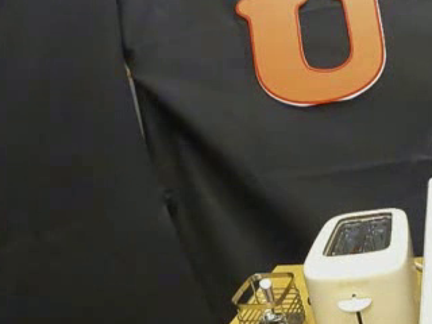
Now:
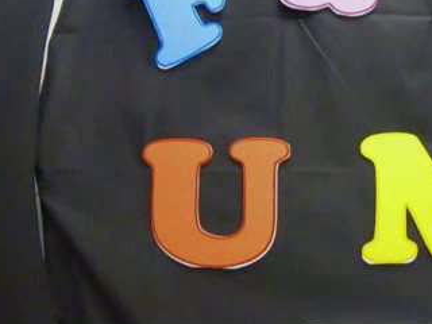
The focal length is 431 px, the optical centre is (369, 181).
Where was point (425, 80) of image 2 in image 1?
out of view
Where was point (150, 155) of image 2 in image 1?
[244, 9]
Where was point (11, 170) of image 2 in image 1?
[98, 51]
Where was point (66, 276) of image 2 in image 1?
[170, 149]
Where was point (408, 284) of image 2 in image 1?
out of view
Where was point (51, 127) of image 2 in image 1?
[133, 9]
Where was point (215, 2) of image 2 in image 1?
out of view
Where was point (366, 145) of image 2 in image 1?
out of view
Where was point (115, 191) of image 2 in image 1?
[213, 51]
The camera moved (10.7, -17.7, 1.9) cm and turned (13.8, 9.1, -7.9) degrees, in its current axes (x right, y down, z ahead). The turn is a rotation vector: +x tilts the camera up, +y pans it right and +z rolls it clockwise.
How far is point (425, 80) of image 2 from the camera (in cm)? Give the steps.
Match in image 1: out of view, so can't triangulate
Estimated depth: about 85.6 cm
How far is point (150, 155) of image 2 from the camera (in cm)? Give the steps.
Match in image 1: (244, 9)
Lens distortion: too large to triangulate
Estimated depth: about 78.4 cm
